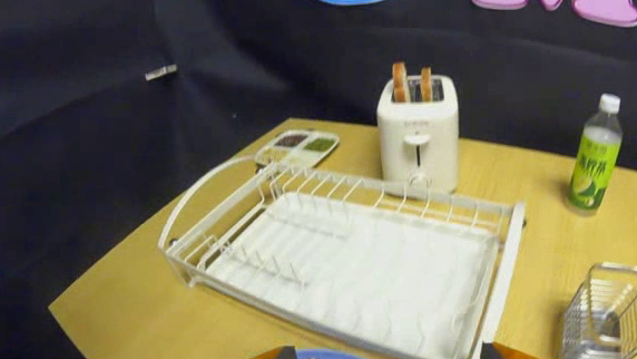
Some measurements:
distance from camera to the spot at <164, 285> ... 48.6 cm
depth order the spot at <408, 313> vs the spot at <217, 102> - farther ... the spot at <217, 102>
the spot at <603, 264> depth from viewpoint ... 25.6 cm
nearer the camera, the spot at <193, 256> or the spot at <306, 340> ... the spot at <306, 340>
